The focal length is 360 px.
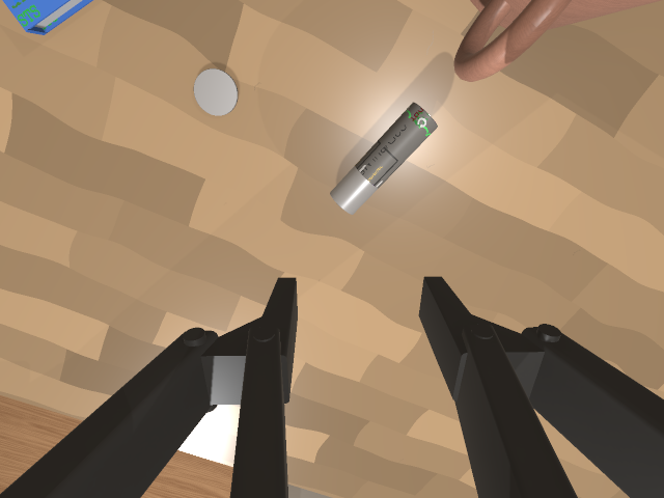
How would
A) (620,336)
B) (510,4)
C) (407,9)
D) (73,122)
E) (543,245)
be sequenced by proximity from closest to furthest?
(510,4) → (407,9) → (73,122) → (543,245) → (620,336)

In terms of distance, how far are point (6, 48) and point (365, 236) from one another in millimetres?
212

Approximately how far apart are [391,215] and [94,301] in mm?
205

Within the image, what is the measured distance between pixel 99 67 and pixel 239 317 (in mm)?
165

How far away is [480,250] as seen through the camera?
232mm

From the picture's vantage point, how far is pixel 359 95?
0.194 meters

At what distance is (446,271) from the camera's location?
0.238 m

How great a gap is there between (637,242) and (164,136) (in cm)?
29.3

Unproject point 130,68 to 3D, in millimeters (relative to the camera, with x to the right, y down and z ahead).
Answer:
(-104, -93, 188)

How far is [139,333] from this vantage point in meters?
0.256

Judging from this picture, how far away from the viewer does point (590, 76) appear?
0.627 feet

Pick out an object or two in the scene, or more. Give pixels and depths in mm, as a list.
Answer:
- battery [384, 158]: 190 mm
- coin [216, 91]: 191 mm

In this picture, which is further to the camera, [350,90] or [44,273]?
[44,273]

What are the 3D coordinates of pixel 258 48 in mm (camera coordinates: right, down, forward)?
(-37, -102, 185)

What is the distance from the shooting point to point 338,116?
0.199 m

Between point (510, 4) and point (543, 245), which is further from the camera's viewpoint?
point (543, 245)

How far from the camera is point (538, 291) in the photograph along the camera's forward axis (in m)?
0.244

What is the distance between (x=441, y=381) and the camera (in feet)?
0.905
